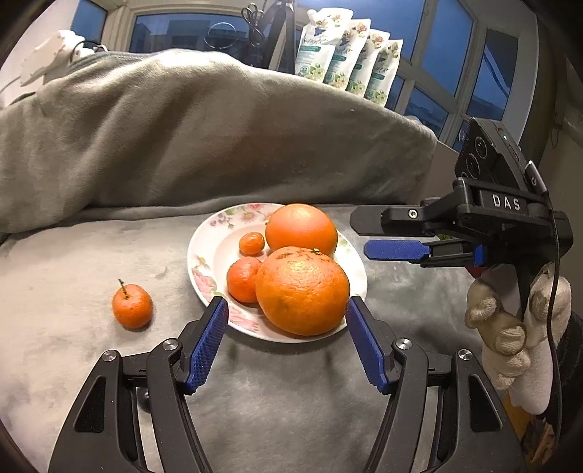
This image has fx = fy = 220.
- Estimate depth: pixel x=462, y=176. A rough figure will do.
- It's roughly 16 cm from the lens.
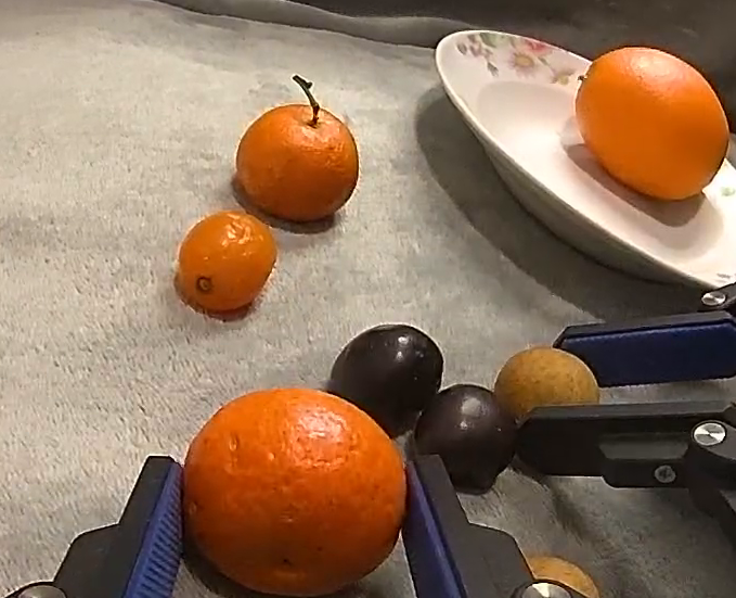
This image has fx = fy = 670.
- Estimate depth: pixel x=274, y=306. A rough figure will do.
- It's roughly 17 cm from the lens.
